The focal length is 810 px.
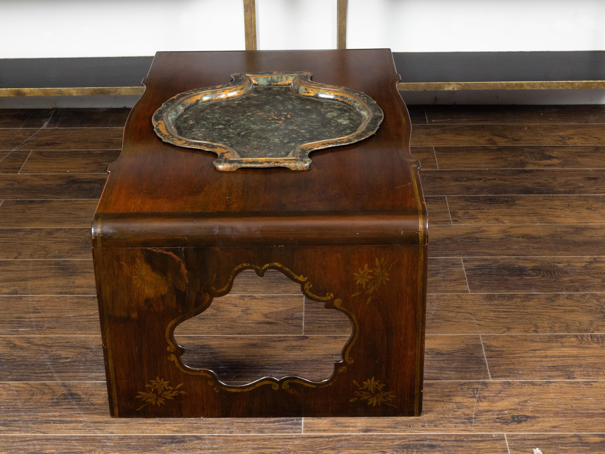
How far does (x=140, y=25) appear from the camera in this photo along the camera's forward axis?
3.09m

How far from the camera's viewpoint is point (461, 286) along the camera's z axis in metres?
2.15

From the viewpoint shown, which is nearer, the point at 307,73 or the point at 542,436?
the point at 542,436

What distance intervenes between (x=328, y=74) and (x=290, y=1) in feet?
3.24

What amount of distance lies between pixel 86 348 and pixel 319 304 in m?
0.59

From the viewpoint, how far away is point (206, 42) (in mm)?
3106

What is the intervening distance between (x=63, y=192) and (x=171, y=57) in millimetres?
643

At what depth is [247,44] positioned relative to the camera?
2803mm

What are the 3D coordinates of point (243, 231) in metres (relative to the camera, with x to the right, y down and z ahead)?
(-0.11, 0.01, 1.51)

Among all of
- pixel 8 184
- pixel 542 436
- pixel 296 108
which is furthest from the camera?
pixel 8 184

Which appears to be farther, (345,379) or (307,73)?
(307,73)

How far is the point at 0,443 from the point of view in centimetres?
166

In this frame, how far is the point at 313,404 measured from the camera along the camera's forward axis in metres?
1.71

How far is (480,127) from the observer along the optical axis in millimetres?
3031

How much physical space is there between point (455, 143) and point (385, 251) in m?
1.47

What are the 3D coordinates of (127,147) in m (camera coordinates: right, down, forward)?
(-0.38, -0.17, 1.77)

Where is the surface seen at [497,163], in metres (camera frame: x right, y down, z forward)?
(0.67, -0.22, 2.77)

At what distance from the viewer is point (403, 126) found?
6.00ft

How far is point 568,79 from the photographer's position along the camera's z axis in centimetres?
280

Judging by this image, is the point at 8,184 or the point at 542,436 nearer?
the point at 542,436

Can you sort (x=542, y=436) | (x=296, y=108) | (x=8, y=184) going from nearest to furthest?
(x=542, y=436) → (x=296, y=108) → (x=8, y=184)

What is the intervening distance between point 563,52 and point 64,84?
1.85 meters

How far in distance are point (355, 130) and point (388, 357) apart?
524mm
